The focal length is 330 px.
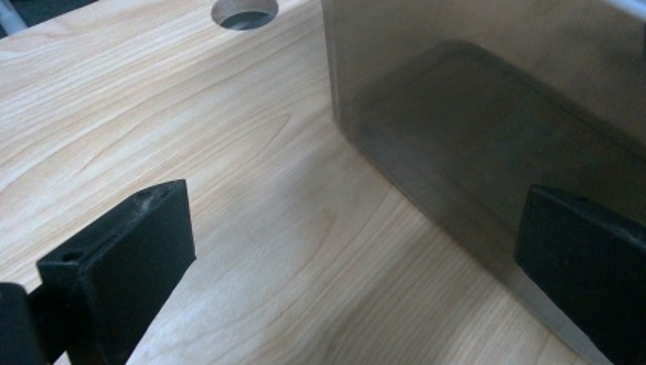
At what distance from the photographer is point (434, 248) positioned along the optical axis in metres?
0.153

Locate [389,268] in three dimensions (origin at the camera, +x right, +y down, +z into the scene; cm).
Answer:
(3.0, 3.9, 14.9)

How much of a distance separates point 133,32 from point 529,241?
27.1cm

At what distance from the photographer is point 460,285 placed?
0.145m

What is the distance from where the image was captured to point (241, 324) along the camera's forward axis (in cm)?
13.7

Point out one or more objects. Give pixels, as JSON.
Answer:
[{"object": "box wall", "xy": [489, 123]}]

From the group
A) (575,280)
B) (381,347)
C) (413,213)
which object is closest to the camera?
(575,280)

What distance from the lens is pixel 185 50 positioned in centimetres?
22.4

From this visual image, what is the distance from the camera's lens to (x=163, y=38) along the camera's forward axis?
23.1cm

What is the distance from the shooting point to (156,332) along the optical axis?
5.32 inches

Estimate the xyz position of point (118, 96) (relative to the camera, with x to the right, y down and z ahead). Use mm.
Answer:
(-127, -54, 203)

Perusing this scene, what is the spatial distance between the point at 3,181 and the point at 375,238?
194mm

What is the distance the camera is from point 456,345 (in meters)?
0.133

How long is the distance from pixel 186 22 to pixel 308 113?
12.7 centimetres

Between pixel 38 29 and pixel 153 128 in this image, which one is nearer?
pixel 153 128

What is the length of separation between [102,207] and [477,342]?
183 mm

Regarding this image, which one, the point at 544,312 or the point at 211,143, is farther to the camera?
the point at 211,143

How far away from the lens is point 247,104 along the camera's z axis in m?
0.199
